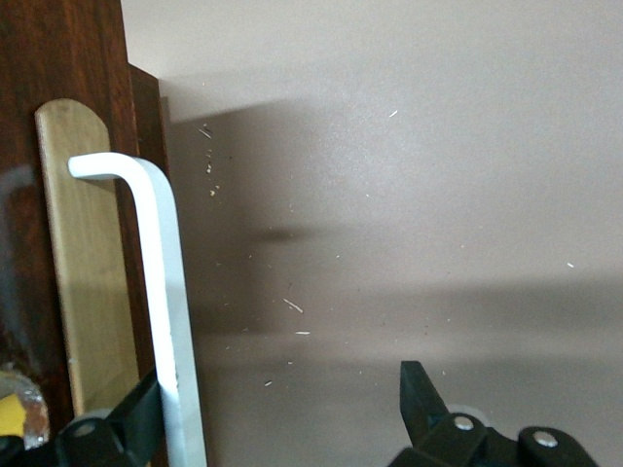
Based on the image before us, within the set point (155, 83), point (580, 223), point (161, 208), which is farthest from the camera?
point (155, 83)

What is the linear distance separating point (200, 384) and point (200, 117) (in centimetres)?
21.0

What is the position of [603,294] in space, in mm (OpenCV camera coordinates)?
(172, 34, 223)

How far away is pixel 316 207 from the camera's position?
0.869ft

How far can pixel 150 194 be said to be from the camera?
0.410 feet

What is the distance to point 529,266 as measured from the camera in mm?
232

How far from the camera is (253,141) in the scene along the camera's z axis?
0.274 metres

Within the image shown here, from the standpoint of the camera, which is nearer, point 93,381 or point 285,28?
point 93,381

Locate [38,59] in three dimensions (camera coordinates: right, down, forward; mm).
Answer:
(-102, -66, 139)

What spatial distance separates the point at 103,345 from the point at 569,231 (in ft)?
0.834

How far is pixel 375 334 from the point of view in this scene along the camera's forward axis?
0.856ft

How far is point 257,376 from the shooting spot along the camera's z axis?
11.32 inches

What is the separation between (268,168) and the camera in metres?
0.272

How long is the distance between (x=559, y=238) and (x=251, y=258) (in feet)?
0.666

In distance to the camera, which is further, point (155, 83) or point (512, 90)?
point (155, 83)

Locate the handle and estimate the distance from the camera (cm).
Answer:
[168, 292], 12.5 cm

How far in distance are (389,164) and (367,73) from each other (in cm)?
6.3

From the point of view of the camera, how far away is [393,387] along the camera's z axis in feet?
0.854
